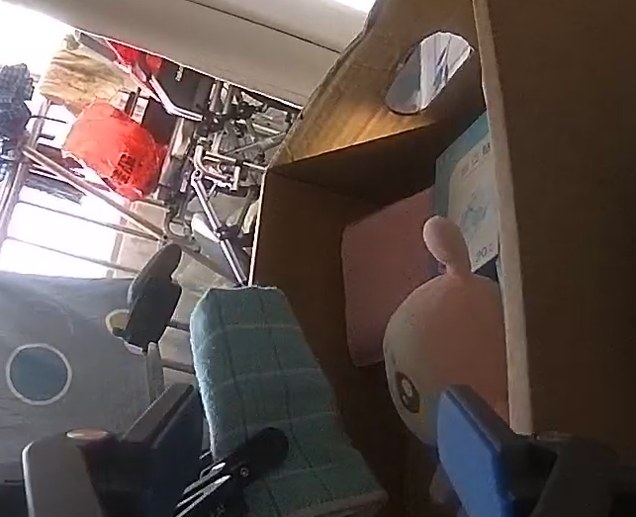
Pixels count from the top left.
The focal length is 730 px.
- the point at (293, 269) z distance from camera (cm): 53.1
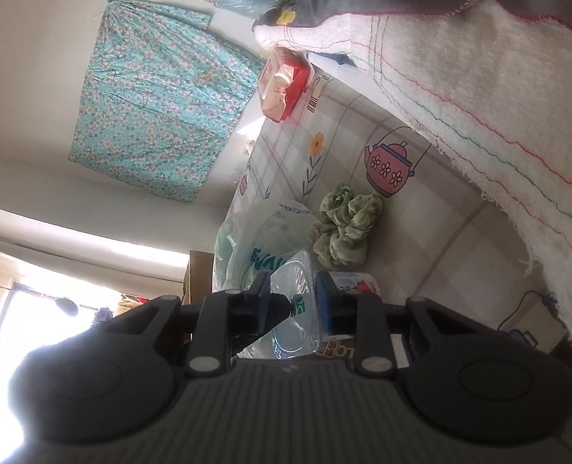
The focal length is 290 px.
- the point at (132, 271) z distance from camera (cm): 193.2
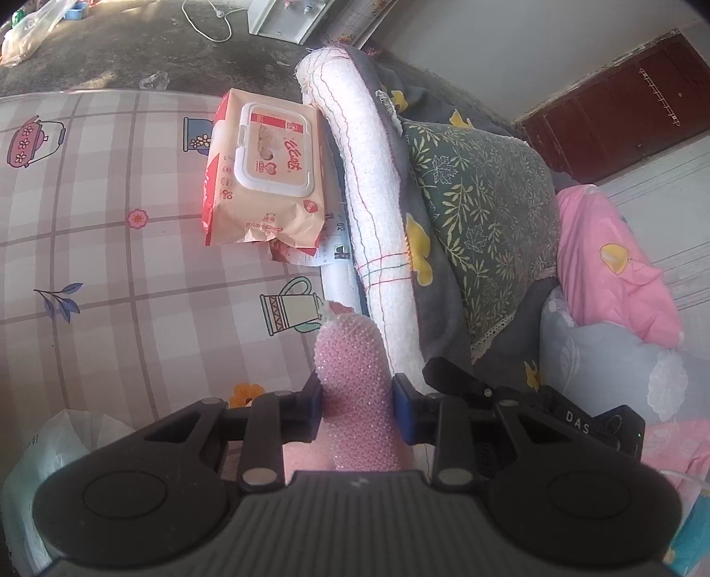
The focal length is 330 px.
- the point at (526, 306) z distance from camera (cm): 51.9
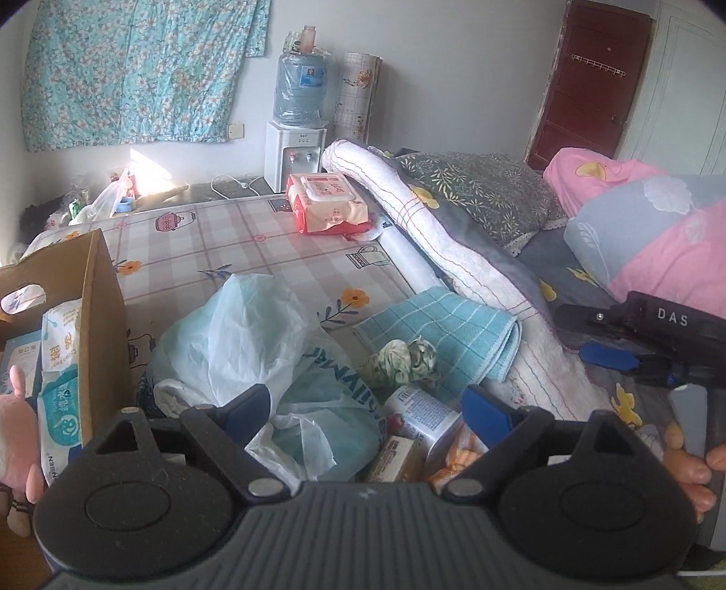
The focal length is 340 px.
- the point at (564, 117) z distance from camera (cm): 203.5
